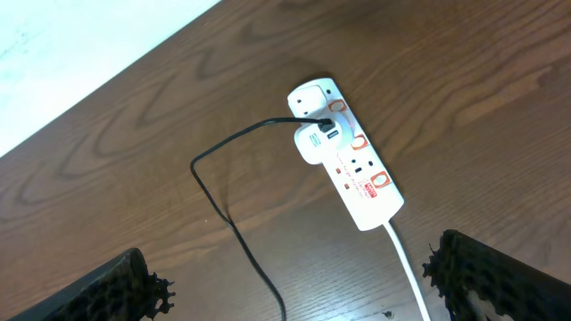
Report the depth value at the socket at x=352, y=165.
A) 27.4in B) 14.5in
B

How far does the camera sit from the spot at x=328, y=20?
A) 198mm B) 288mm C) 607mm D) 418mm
D

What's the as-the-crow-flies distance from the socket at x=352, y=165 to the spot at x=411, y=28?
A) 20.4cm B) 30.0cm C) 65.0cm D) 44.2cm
A

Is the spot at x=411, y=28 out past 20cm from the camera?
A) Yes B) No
A

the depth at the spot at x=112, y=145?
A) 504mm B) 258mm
A

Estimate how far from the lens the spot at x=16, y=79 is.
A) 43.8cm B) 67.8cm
A

